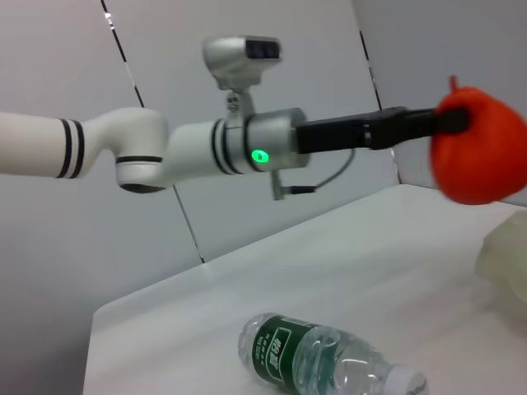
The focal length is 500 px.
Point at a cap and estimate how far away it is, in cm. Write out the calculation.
Location: (405, 380)
Opposite edges: (386, 379), (426, 379)
Size in pixels = 426 - 386 = 40 px
Actual size: about 2.7 cm
Depth = focal length * actual size / size in pixels = 500 * 2.7 / 40 = 33.8 cm
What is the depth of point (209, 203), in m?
0.877
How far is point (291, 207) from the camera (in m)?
0.915
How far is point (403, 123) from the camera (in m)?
0.424
